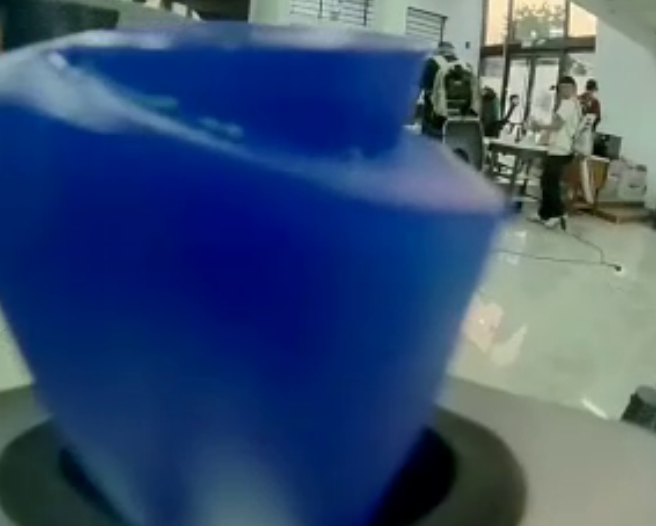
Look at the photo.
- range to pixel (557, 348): 1.75 m
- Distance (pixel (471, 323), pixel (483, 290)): 0.44 m
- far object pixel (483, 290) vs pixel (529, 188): pixel (529, 188)
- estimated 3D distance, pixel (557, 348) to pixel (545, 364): 0.19 m
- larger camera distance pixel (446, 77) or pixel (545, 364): pixel (446, 77)
